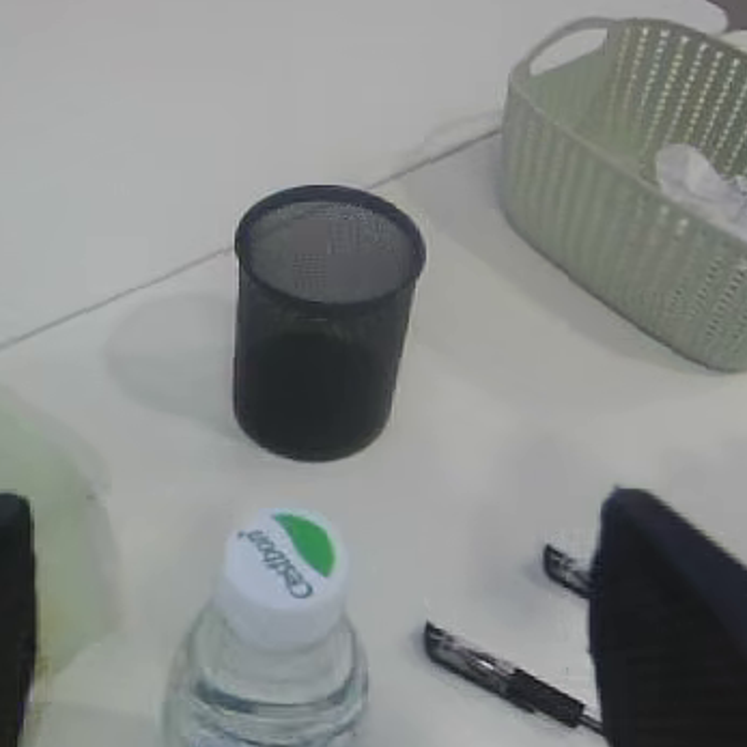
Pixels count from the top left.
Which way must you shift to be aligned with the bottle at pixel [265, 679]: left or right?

Left

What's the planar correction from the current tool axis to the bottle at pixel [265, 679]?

1.0 centimeters to the left, 11.2 centimeters down

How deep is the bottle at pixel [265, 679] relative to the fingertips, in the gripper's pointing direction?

Around 11.0 centimeters

